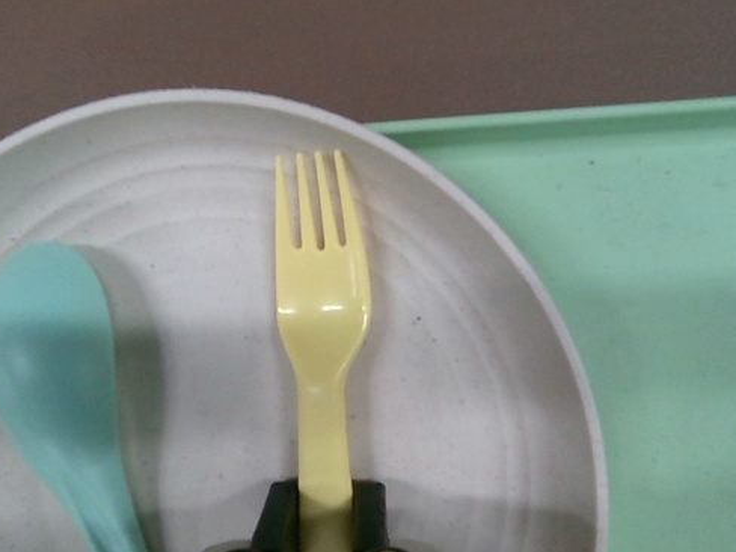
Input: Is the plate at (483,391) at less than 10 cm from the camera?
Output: No
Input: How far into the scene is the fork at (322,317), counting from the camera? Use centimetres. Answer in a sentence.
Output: From the lens, the fork at (322,317) is about 15.2 cm away.
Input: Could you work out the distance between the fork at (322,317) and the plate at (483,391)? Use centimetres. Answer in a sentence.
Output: A straight line from the fork at (322,317) to the plate at (483,391) would be 4.7 cm long.
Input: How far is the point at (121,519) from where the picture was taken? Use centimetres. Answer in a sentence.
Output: Seen from the camera, the point at (121,519) lies at a depth of 15.2 cm.
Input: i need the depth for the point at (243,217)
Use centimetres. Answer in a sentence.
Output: The point at (243,217) appears at a camera distance of 15.9 cm.
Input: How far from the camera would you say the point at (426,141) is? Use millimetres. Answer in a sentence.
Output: The point at (426,141) is at a depth of 157 mm.
